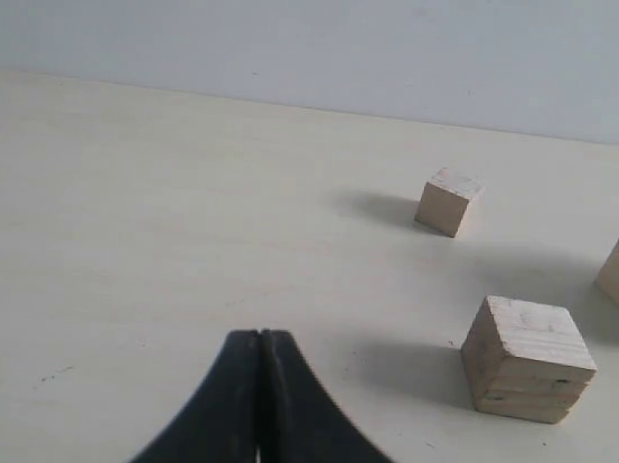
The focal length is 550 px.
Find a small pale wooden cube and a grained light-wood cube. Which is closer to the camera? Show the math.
Small pale wooden cube: pixel (451, 192), depth ≈ 45.9 cm
Grained light-wood cube: pixel (531, 367), depth ≈ 30.5 cm
Depths: 30.5 < 45.9
Closer to the camera: grained light-wood cube
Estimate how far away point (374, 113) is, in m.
0.674
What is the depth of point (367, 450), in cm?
7.4
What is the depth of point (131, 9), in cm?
62.0
